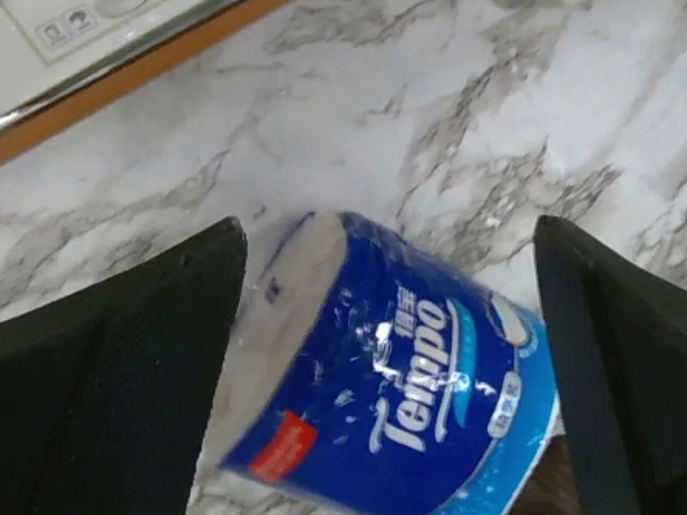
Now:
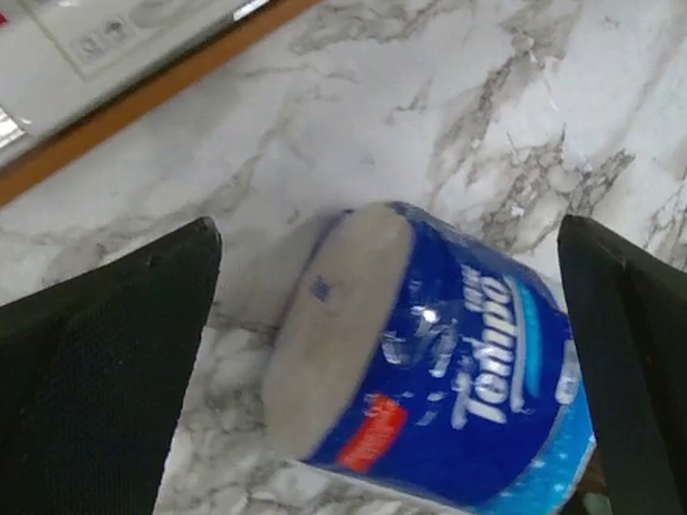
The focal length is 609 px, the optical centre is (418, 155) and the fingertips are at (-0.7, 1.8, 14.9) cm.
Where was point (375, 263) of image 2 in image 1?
[310, 277]
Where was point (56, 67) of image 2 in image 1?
[20, 52]
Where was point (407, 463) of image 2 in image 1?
[320, 479]
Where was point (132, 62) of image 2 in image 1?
[96, 51]
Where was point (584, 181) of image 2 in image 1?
[565, 195]
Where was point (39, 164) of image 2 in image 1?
[0, 145]
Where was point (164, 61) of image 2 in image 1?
[128, 51]
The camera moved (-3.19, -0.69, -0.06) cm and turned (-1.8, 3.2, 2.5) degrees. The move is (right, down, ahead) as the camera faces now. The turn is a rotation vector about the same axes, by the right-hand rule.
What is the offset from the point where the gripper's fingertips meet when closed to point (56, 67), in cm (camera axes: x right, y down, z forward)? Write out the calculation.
In image 1: (20, 52)
Lens distortion: small
Corrected for the turn = (20, 52) rotated by (1.8, -3.2, -2.5) degrees = (-38, 47)
Parallax in x = -38 - 56 = -94 px
Pixels from centre = -38 - 418 = -456 px
Depth = (focal length * move right - pixels from centre * move ahead) / parallax = (609 * (-3.19) - (-456) * (-0.06)) / (-94) = (-1942.71 - 27.36) / (-94) = -1970.07 / (-94) = 21.0 cm
Right of the camera ≈ -12.7 cm
Down from the camera ≈ -3.1 cm
From the fingertips = (right, down, depth) - fingertips = (-12.7, -3.1, 21.0) - (-0.7, 1.8, 14.9) = (-12.0, -4.9, 6.1) cm
Between the fingers? no
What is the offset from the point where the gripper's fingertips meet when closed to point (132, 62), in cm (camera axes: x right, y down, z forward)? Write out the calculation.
In image 1: (96, 51)
Lens distortion: small
Corrected for the turn = (96, 51) rotated by (1.8, -3.2, -2.5) degrees = (44, 43)
Parallax in x = 44 - 132 = -88 px
Pixels from centre = 44 - 418 = -374 px
Depth = (focal length * move right - pixels from centre * move ahead) / parallax = (609 * (-3.19) - (-374) * (-0.06)) / (-88) = (-1942.71 - 22.44) / (-88) = -1965.15 / (-88) = 22.3 cm
Right of the camera = (x - centre x) * depth / focal length = (132 - 418) * 22.3 / 609 = -10.5 cm
Down from the camera = (y - centre y) * depth / focal length = (62 - 155) * 22.3 / 609 = -3.4 cm
From the fingertips = (right, down, depth) - fingertips = (-10.5, -3.4, 22.3) - (-0.7, 1.8, 14.9) = (-9.8, -5.2, 7.4) cm
Between the fingers? no
